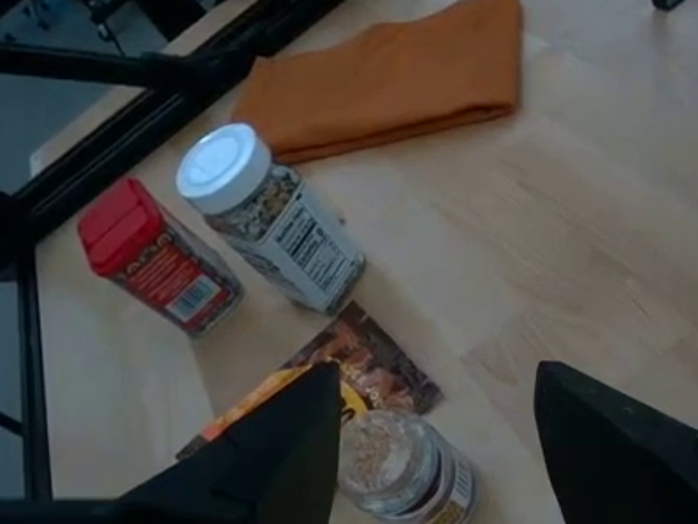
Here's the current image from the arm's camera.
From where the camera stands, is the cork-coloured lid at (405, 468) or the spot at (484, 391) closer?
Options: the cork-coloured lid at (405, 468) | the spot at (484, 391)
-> the cork-coloured lid at (405, 468)
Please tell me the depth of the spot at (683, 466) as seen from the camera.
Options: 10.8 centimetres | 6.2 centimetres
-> 6.2 centimetres
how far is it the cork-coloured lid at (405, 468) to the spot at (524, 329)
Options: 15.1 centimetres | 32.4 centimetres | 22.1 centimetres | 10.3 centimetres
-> 10.3 centimetres
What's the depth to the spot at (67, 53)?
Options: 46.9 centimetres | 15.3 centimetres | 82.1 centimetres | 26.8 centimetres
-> 46.9 centimetres
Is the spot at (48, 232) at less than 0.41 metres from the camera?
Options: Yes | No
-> No
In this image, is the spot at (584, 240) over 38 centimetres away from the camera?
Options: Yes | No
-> No
